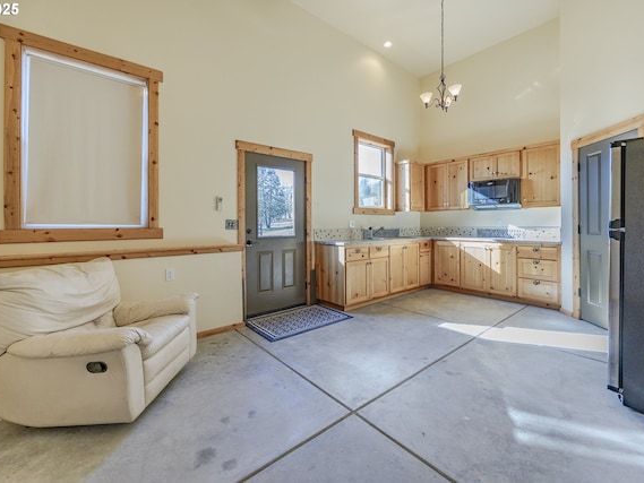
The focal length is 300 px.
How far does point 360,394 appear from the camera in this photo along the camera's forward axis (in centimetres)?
210

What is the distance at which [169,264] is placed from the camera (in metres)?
3.11

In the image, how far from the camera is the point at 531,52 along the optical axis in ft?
15.5

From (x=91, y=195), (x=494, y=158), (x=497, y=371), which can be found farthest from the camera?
(x=494, y=158)

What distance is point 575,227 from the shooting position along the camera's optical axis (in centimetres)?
355

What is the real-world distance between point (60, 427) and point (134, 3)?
11.9 feet

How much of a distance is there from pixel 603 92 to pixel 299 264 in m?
4.03

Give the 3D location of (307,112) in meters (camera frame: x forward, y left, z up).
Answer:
(4.34, 0.21, 1.87)

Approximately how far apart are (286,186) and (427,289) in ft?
10.3

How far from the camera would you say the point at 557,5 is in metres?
4.18

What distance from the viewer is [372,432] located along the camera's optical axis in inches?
67.6

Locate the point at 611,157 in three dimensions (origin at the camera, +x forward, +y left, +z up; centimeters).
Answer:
(200, -199, 57)

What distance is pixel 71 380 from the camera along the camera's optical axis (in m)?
1.76

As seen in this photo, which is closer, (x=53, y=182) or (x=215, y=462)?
(x=215, y=462)

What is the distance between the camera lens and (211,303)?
3367 millimetres

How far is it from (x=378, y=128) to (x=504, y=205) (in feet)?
8.14

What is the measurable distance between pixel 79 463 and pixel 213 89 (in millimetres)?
3441

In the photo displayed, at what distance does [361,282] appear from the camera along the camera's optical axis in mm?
4256

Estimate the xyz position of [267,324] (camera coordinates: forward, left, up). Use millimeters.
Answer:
(3624, 649, -994)

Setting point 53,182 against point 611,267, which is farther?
point 53,182

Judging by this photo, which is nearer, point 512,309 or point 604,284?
point 604,284

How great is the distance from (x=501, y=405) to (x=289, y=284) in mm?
2848

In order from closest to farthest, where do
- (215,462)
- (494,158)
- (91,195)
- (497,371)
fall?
(215,462), (497,371), (91,195), (494,158)
